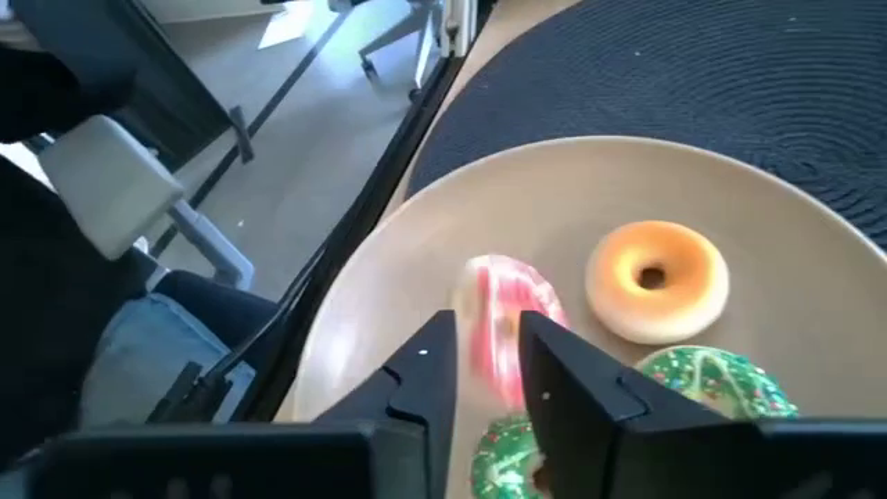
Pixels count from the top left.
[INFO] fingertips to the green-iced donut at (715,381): Right: 7 centimeters, down: 3 centimeters, forward: 1 centimeter
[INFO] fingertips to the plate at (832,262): Right: 11 centimeters, up: 0 centimeters, forward: 3 centimeters
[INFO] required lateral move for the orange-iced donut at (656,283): Right
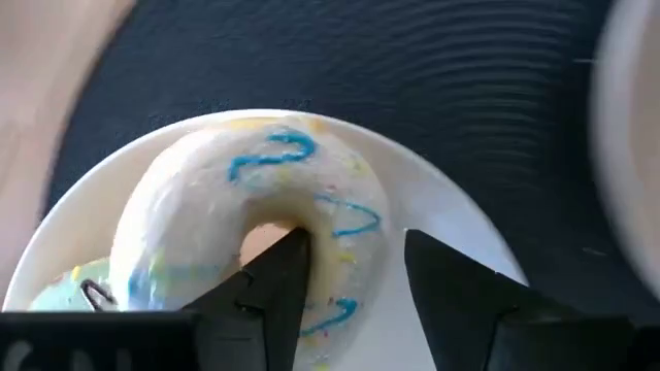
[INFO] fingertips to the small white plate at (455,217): Right: 4 centimeters, up: 0 centimeters, forward: 2 centimeters
